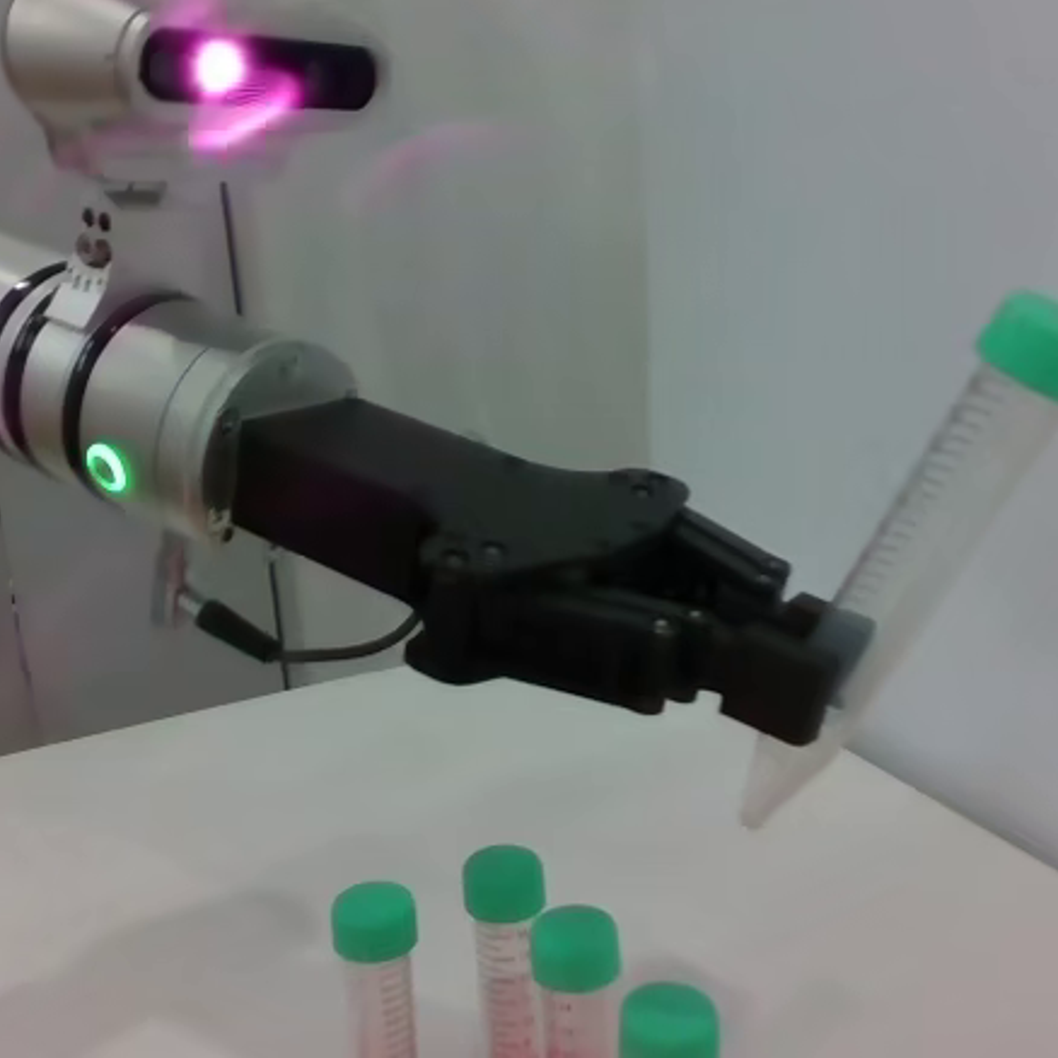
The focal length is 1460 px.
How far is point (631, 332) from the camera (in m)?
1.133
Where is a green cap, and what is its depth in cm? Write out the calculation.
Location: (375, 911)
Endpoints: (332, 922), (416, 922)
Span in pixels = 416 - 332 = 84 px
Physical span ≈ 1.7 cm
Depth = focal length × physical span / span in pixels = 1460 × 1.7 / 84 = 29.5 cm
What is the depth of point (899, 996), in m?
0.508
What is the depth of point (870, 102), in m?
0.625
